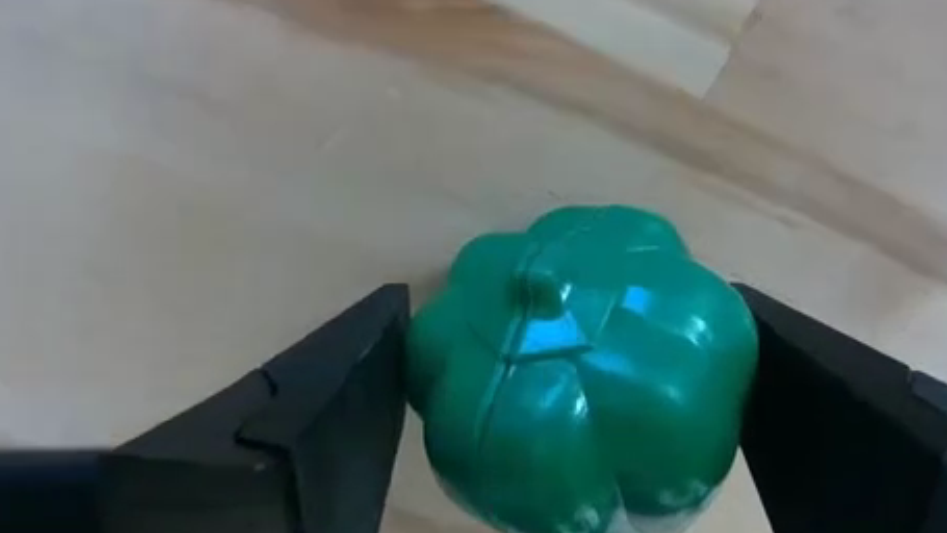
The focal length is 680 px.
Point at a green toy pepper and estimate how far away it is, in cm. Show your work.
Location: (581, 338)
Opposite edges: (485, 518), (680, 238)
Size in pixels = √((680 − 485)² + (518 − 238)²) = 341 px
True size ≈ 4.4 cm
Depth = focal length × true size / size in pixels = 680 × 4.4 / 341 = 8.8 cm
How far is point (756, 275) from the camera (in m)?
0.119
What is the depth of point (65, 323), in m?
0.108
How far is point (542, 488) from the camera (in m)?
0.078
